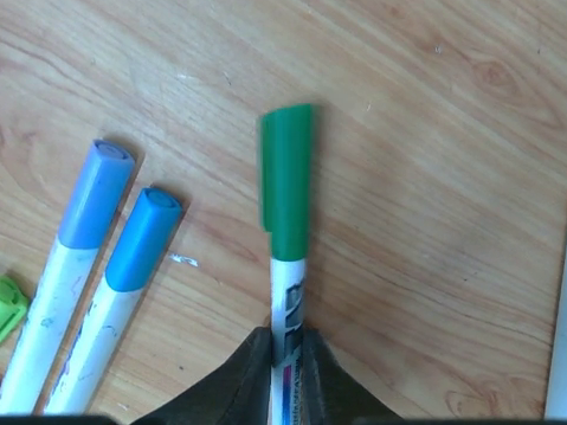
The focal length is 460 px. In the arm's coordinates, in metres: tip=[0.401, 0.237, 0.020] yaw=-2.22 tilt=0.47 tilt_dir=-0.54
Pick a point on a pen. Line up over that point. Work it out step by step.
Pen: at (284, 128)
Going straight down, the gripper lands at: (286, 340)
Gap right in the picture ~ 0.001 m
Gap up in the picture ~ 0.066 m
Picture right, in the arm's axes = (cos(yaw), sin(yaw)) = (cos(-2.22), sin(-2.22)) = (-0.605, -0.797)
Picture up, in the arm's axes = (-sin(yaw), cos(yaw)) = (0.797, -0.605)
Move = gap right * picture right + gap up * picture up = 0.001 * (-0.605, -0.797) + 0.066 * (0.797, -0.605) = (0.052, -0.041) m
Target = tip + move = (0.401, 0.237) + (0.052, -0.041) = (0.453, 0.196) m
Distance to move = sqrt(0.052**2 + (-0.041)**2) = 0.066 m
Already lined up (within 0.02 m)? 0.066 >= 0.02, so no
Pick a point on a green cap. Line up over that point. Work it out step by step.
Green cap: at (284, 165)
Going straight down, the gripper lands at: (286, 340)
Gap right in the picture ~ 0.001 m
Gap up in the picture ~ 0.057 m
Picture right, in the arm's axes = (cos(yaw), sin(yaw)) = (cos(-2.22), sin(-2.22)) = (-0.605, -0.797)
Picture up, in the arm's axes = (-sin(yaw), cos(yaw)) = (0.797, -0.605)
Move = gap right * picture right + gap up * picture up = 0.001 * (-0.605, -0.797) + 0.057 * (0.797, -0.605) = (0.045, -0.035) m
Target = tip + move = (0.401, 0.237) + (0.045, -0.035) = (0.446, 0.202) m
Distance to move = sqrt(0.045**2 + (-0.035)**2) = 0.057 m
Already lined up (within 0.02 m)? 0.057 >= 0.02, so no
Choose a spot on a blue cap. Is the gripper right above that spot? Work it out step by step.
Blue cap: at (109, 165)
Going straight down, the gripper lands at: (286, 340)
Gap right in the picture ~ -0.046 m
Gap up in the picture ~ 0.057 m
Picture right, in the arm's axes = (cos(yaw), sin(yaw)) = (cos(-2.22), sin(-2.22)) = (-0.605, -0.797)
Picture up, in the arm's axes = (-sin(yaw), cos(yaw)) = (0.797, -0.605)
Move = gap right * picture right + gap up * picture up = -0.046 * (-0.605, -0.797) + 0.057 * (0.797, -0.605) = (0.073, 0.002) m
Target = tip + move = (0.401, 0.237) + (0.073, 0.002) = (0.474, 0.239) m
Distance to move = sqrt(0.073**2 + 0.002**2) = 0.073 m
Lined up (within 0.02 m)? 0.073 >= 0.02, so no
